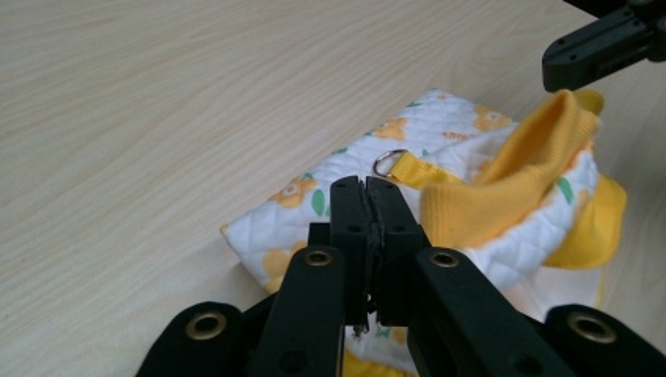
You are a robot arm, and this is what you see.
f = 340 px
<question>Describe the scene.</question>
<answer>A white quilted fabric item with a yellow and orange flower print lies on a light wood-grain surface. It has yellow trim and a small strap with a ring. Black gripper parts are in the foreground, and another dark mechanical part shows at the upper right.</answer>
<question>Pixel 616,43: less than 400mm from camera? True or false?</question>
<answer>true</answer>
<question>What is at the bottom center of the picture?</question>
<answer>It is a black robotic gripper with its jaws close together.</answer>
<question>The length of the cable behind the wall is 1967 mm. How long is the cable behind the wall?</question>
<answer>1967 mm.</answer>
<question>what is the distance from camera to pixel 454,41 minus the distance to pixel 305,278
[mm] Just the number.</question>
<answer>275</answer>
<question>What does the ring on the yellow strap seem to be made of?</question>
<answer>It seems to be made of shiny metal.</answer>
<question>Along the viewing direction, how far away is the quilted cloth at 346,161? [mm] Just the number.</question>
<answer>199</answer>
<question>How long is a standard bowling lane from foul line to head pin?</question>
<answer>A standard bowling lane is 60 feet, or about 18.3 meters, from the foul line to the head pin.</answer>
